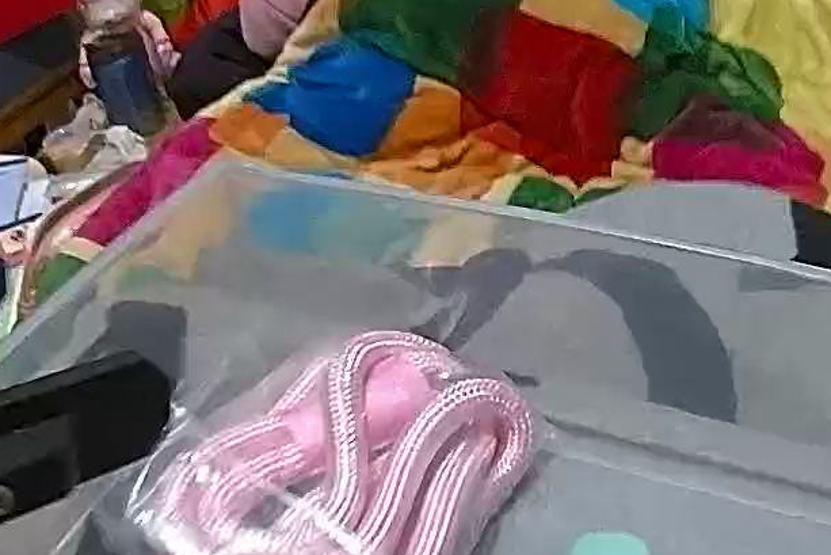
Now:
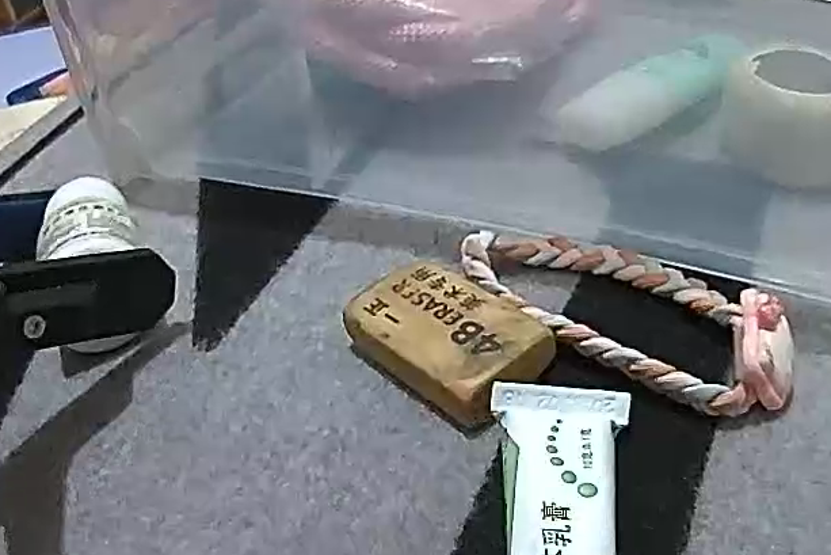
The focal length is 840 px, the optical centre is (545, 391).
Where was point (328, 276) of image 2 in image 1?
out of view
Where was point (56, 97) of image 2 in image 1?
out of view
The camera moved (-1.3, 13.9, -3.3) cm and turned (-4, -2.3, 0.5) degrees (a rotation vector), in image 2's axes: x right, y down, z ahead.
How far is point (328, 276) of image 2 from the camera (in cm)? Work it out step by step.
Same point in image 1: out of view, so can't triangulate
Depth by eye ≈ 19.6 cm
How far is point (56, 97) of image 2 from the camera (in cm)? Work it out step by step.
Same point in image 1: out of view, so can't triangulate
Depth by eye ≈ 71.7 cm
